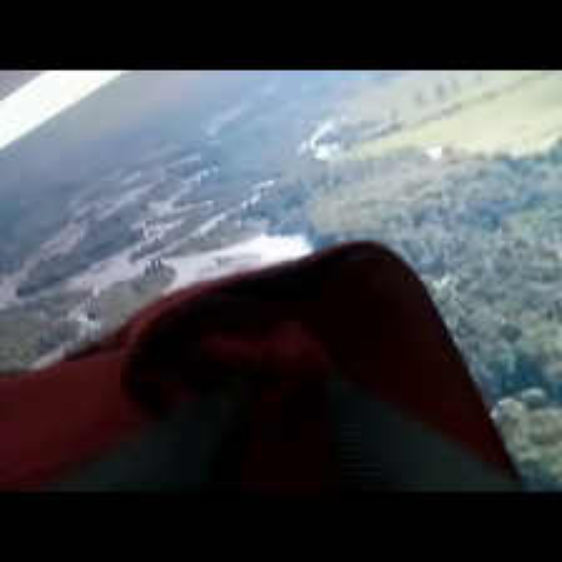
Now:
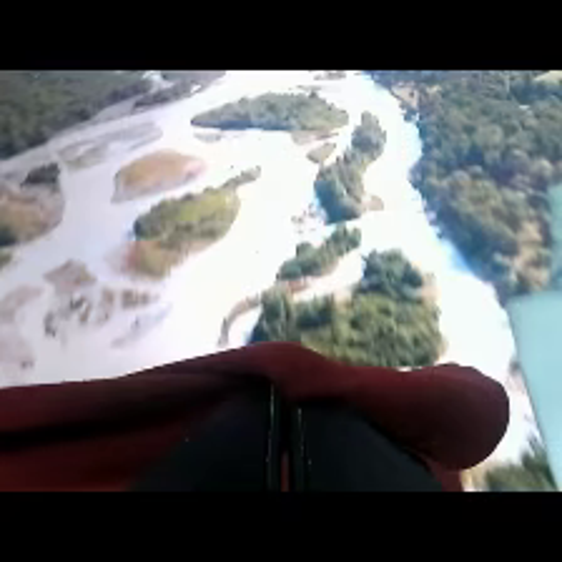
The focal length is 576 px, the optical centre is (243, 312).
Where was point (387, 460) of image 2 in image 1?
on the gripper
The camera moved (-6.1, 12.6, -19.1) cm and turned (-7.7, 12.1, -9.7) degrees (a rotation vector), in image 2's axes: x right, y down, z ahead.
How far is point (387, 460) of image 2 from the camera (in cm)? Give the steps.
In image 1: it moves with the camera, so can't triangulate
Estimated depth ≈ 11.3 cm
